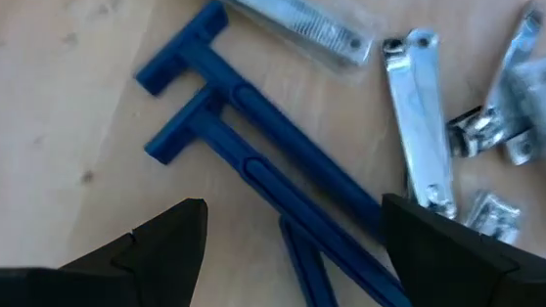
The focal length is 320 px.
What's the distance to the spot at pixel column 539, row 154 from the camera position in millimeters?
129 millimeters
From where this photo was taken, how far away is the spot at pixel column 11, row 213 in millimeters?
104 millimeters
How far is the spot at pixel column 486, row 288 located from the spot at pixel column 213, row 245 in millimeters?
82 millimeters
